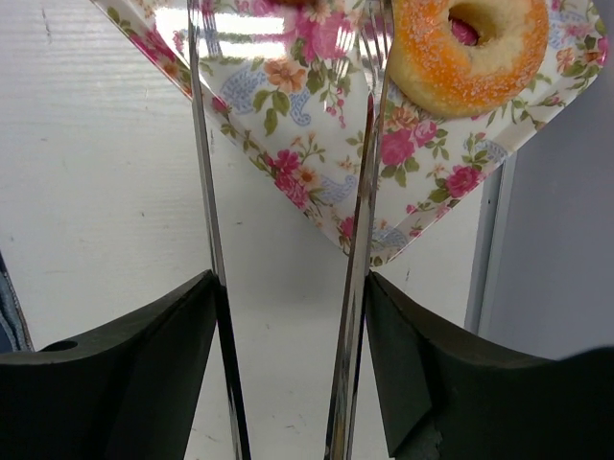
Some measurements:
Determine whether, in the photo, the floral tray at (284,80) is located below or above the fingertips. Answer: Above
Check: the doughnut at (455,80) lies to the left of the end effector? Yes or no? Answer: No
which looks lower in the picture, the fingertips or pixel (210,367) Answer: Pixel (210,367)
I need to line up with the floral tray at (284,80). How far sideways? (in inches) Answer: 0.3 left
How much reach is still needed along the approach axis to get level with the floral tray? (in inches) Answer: 5.2
